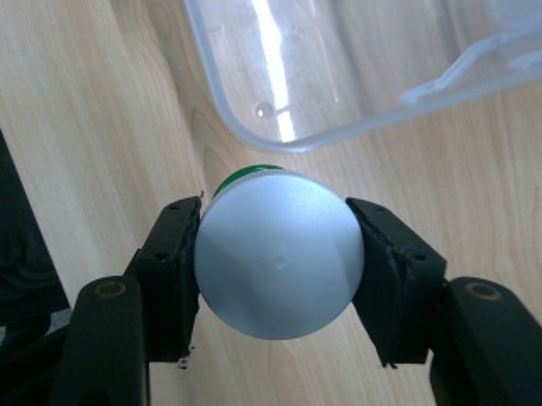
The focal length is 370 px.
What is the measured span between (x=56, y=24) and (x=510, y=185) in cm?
34.8

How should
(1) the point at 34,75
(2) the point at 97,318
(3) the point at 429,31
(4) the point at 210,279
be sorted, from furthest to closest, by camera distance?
(3) the point at 429,31 → (1) the point at 34,75 → (4) the point at 210,279 → (2) the point at 97,318

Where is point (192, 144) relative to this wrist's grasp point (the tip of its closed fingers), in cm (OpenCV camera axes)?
(-5.6, -4.8, 14.6)

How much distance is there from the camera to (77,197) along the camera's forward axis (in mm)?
252

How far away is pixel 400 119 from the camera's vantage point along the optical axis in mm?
276

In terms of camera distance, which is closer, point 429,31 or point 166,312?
point 166,312

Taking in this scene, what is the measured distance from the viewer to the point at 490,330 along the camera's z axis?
6.1cm

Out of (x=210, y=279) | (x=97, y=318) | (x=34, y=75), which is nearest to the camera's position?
(x=97, y=318)

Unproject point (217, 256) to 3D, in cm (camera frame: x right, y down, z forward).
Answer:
(-1.3, 1.2, 8.5)

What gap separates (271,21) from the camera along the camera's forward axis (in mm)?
258

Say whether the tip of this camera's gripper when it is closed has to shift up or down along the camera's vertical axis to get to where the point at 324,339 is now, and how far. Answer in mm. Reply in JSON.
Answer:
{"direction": "down", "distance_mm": 97}

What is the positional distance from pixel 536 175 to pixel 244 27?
24.2 centimetres

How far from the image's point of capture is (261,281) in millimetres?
85

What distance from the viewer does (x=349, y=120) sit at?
0.271 m

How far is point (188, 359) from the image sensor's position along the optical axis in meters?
0.271

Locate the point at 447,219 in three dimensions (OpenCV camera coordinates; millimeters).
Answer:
(131, 12, 287)

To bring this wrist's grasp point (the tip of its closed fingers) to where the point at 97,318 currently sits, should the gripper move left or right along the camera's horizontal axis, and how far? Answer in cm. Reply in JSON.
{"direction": "left", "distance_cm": 2.8}

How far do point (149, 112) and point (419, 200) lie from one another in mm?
206

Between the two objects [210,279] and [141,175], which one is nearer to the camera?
[210,279]

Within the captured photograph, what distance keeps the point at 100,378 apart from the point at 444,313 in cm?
6.1

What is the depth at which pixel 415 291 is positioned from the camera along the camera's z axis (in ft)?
0.243

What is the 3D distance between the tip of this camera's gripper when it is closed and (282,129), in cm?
16.4

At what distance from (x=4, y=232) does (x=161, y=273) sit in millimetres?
349

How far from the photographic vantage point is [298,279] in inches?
3.39

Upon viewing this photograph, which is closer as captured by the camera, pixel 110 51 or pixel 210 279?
pixel 210 279

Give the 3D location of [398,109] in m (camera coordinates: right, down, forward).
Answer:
(0.092, -0.068, 0.275)

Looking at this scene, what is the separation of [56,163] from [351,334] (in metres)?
0.251
